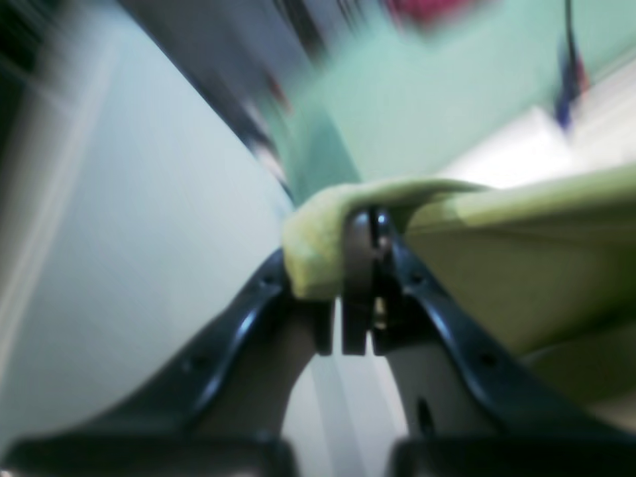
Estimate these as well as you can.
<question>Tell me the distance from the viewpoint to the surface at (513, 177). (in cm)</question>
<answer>57.9 centimetres</answer>
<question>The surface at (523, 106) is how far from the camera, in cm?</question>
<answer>64.2 centimetres</answer>
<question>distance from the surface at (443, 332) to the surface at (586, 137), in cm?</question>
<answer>64.4 centimetres</answer>
